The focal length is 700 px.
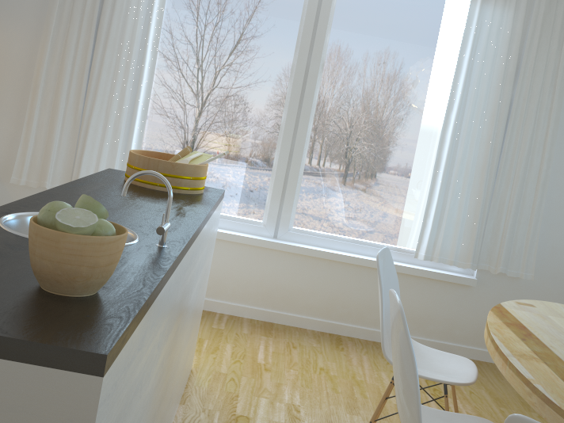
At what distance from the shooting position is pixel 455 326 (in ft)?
15.6

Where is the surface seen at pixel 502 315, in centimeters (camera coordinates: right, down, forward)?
(94, 44, 302)

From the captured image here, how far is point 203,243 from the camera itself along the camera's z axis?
9.49 feet

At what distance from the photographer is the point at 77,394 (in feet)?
4.07

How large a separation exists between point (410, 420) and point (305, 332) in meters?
2.52

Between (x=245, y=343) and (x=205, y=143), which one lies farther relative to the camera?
(x=205, y=143)

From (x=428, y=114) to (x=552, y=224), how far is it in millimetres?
1103

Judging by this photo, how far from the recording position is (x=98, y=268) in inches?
58.2

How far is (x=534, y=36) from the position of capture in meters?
4.42

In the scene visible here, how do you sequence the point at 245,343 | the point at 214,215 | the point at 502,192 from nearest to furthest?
the point at 214,215, the point at 245,343, the point at 502,192

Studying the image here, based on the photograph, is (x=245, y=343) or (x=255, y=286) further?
(x=255, y=286)

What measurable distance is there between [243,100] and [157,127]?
0.60m

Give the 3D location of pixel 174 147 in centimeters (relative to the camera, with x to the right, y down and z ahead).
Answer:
(-72, -43, 469)

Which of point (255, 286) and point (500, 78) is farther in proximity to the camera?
point (255, 286)

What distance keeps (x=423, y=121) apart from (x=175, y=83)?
168 cm

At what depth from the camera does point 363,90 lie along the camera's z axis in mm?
4629

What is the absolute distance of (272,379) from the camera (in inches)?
150

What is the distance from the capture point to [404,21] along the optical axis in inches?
180

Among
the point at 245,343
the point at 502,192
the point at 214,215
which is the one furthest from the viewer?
the point at 502,192

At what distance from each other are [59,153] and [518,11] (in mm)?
3096

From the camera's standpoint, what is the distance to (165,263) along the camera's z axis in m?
1.91

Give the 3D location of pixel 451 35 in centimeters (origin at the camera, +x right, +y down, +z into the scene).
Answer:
(113, -117, 457)

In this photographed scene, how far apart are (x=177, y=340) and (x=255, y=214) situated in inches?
89.6
